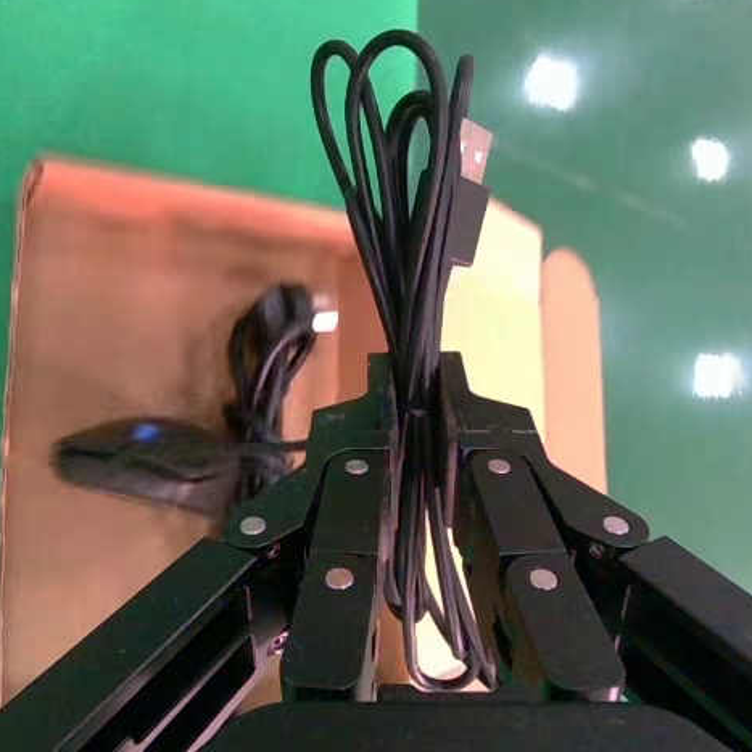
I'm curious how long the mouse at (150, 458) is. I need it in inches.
3.2

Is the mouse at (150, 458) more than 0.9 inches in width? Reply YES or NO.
YES

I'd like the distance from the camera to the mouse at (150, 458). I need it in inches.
12.7

